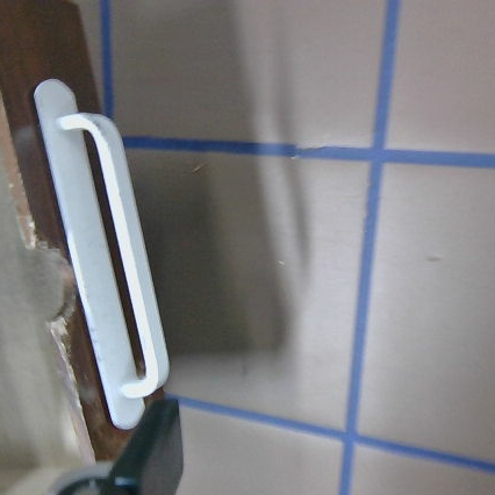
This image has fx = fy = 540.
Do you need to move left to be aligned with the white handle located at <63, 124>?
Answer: Yes
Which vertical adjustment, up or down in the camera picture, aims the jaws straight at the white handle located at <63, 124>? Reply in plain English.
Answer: Aiming the end effector at the white handle located at <63, 124> requires, in the camera image, a move up.
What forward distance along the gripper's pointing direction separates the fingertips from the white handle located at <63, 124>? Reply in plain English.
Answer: Looking down the gripper's axis, the fingertips are behind the white handle located at <63, 124> by 0.154 m.
